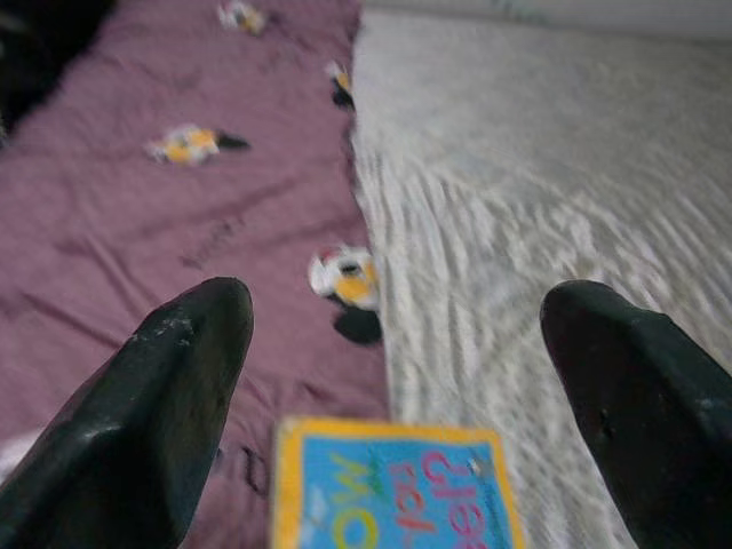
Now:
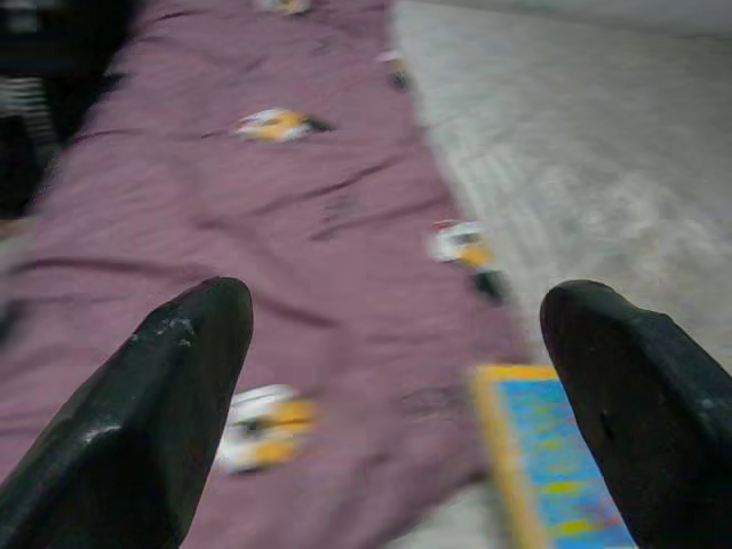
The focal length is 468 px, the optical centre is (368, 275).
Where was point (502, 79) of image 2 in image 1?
[462, 93]
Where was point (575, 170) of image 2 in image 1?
[512, 193]
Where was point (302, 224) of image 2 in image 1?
[175, 250]
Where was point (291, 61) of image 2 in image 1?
[231, 76]
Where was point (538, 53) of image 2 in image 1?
[512, 65]
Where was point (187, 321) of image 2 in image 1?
on the gripper
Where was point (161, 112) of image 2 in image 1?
[80, 130]
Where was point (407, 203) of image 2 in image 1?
[298, 228]
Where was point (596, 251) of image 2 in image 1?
[506, 284]
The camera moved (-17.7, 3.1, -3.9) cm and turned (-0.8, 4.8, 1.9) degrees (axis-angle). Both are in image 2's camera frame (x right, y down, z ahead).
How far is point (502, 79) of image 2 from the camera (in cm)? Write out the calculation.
In image 1: (462, 93)
Lens distortion: small
Corrected for the turn = (462, 93) rotated by (0.8, -4.8, -1.9) degrees = (416, 85)
Shift in x = 416 - 502 = -86 px
Pixels from centre = 416 - 368 = 48 px
Depth = (focal length * move right - pixels from centre * move ahead) / shift = (468 * (-17.7) - 48 * (-3.9)) / (-86) = (-8283.6 - (-187.2)) / (-86) = -8096.4 / (-86) = 94.1 cm
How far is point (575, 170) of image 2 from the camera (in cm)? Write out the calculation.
In image 1: (512, 193)
Lens distortion: small
Corrected for the turn = (512, 193) rotated by (0.8, -4.8, -1.9) degrees = (468, 184)
Shift in x = 468 - 575 = -107 px
Pixels from centre = 468 - 368 = 100 px
Depth = (focal length * move right - pixels from centre * move ahead) / shift = (468 * (-17.7) - 100 * (-3.9)) / (-107) = (-8283.6 - (-390)) / (-107) = -7893.6 / (-107) = 73.8 cm
